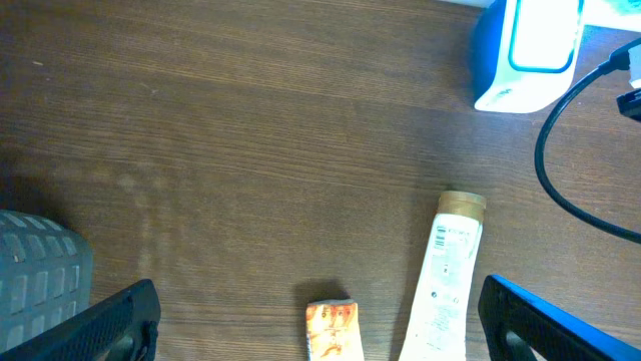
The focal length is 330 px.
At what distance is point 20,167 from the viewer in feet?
1.125

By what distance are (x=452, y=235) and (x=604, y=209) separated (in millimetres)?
230

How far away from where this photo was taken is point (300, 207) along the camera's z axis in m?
0.368

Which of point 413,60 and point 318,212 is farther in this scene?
point 413,60

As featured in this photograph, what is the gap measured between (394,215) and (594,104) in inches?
12.34

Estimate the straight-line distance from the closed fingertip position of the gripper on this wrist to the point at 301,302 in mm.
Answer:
277

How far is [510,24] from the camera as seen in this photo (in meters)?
0.338

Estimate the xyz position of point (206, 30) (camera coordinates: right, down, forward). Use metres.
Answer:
(-0.137, -0.180, 0.385)

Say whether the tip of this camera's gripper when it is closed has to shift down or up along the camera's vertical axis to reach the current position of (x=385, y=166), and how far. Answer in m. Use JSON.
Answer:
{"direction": "up", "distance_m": 0.051}

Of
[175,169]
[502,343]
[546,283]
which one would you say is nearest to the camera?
[502,343]

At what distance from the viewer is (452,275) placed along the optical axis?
13.30 inches

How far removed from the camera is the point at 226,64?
0.382 metres

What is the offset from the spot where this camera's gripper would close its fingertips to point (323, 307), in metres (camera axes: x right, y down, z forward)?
(0.002, 0.095, 0.236)

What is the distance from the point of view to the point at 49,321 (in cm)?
25.0

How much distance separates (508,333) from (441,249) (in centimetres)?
27.6

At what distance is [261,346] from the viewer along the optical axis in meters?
0.343

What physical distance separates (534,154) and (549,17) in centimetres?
15.7

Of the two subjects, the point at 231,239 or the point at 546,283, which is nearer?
the point at 231,239

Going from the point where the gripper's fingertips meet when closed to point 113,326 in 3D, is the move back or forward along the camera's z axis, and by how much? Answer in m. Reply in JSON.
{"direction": "back", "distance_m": 0.020}

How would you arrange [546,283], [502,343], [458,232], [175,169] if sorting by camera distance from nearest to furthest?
[502,343] → [458,232] → [175,169] → [546,283]

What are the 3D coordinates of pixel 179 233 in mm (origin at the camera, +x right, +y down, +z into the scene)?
(-154, 56, 351)

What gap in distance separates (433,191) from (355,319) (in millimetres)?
172

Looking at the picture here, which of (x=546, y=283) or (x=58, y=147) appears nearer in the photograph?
(x=58, y=147)

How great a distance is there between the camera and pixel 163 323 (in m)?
0.336

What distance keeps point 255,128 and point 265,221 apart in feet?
0.349

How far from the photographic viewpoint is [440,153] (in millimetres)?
394

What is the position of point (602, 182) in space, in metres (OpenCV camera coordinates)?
(0.359, 0.001, 0.411)
